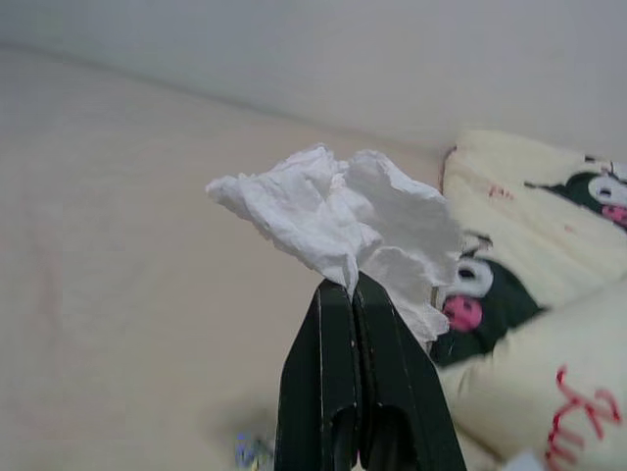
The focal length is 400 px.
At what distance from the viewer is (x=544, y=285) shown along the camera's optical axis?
0.466 meters

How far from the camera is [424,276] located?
136 millimetres

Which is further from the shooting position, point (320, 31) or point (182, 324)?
point (320, 31)

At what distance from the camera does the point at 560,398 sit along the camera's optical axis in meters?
0.303

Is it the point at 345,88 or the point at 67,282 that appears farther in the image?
the point at 345,88

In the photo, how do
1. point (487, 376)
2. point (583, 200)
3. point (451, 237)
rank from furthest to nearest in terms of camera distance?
1. point (583, 200)
2. point (487, 376)
3. point (451, 237)

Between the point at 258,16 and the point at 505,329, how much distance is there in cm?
76.2

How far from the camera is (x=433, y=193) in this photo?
0.127 m

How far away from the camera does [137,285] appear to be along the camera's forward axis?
0.439m

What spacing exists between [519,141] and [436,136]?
0.164 meters

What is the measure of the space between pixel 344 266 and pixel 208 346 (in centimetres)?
32.2

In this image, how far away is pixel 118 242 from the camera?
0.489 metres

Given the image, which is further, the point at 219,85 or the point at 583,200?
the point at 219,85

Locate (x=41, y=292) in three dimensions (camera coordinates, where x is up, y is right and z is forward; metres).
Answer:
(-0.063, -0.279, 0.412)

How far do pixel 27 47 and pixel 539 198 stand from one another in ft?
4.049

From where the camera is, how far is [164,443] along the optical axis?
31.2cm

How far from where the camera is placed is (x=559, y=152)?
31.08 inches

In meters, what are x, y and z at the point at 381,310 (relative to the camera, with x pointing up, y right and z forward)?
(-0.017, 0.014, 0.085)

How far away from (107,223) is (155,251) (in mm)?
87

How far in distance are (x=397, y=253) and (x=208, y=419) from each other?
0.894ft

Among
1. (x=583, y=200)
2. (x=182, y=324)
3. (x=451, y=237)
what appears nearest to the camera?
(x=451, y=237)

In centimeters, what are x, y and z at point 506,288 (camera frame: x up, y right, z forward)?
(-6.4, 21.5, 44.6)

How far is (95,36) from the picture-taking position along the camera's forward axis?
0.955 metres
